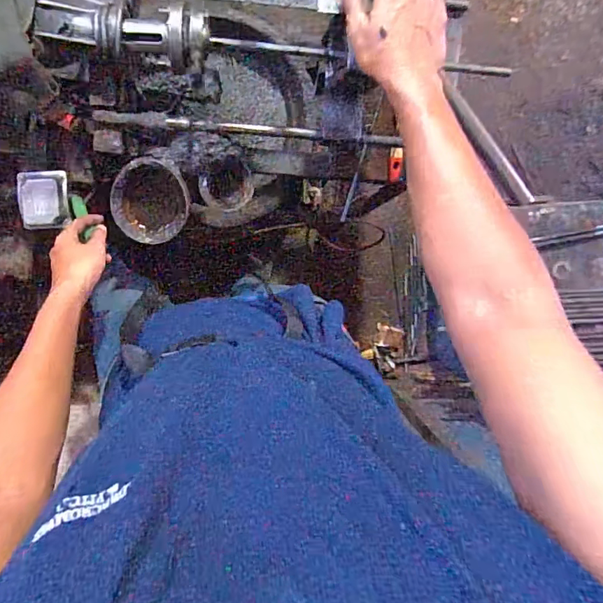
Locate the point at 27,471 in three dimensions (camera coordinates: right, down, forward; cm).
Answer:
(-22.3, 13.3, 37.1)

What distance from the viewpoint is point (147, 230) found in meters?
0.676

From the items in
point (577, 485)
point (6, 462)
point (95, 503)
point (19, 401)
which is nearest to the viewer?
point (95, 503)

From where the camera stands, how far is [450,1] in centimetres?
64.3

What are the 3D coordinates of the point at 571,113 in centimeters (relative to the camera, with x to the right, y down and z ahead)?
(76.9, -55.8, 136.6)

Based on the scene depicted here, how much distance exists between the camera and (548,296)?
362 mm

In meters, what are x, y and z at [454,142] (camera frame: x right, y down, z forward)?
(0.136, -0.148, 0.419)

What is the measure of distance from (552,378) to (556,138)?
4.319ft

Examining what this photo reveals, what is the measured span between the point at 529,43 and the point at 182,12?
4.130 feet

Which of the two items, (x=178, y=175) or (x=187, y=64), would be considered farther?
(x=178, y=175)

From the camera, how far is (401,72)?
0.418 m

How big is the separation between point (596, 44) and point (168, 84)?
4.690 feet

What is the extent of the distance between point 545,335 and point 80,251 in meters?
0.478

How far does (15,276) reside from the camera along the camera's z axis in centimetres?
112.3

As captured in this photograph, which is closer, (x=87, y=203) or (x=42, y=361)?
(x=42, y=361)

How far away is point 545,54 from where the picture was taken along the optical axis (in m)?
1.360

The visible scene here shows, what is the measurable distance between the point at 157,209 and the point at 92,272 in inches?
6.75

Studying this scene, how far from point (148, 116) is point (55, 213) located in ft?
0.692

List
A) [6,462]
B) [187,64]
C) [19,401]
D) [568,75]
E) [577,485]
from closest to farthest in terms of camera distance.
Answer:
[577,485] → [6,462] → [19,401] → [187,64] → [568,75]

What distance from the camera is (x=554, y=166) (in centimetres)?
143.1

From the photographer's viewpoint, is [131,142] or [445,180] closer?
[445,180]

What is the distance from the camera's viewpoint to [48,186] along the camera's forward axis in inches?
24.78

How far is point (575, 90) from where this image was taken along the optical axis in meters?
1.342
